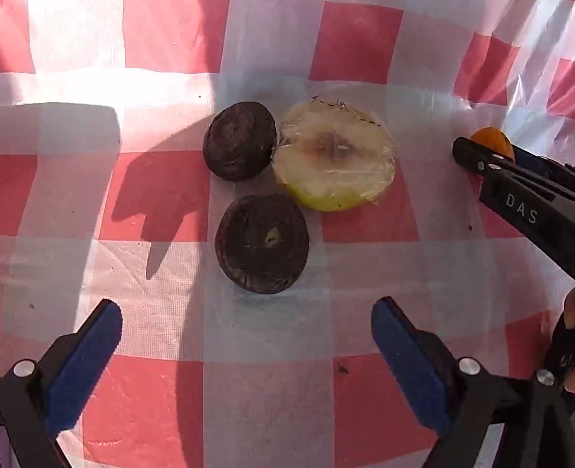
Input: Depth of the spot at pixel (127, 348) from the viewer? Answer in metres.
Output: 0.119
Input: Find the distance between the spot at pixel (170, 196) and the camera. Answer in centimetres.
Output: 15.2
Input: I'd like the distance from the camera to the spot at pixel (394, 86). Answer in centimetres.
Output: 18.8
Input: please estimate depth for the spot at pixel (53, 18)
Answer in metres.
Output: 0.097
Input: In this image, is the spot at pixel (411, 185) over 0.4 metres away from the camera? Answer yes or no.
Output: no
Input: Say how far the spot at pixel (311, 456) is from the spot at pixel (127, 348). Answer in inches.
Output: 3.7
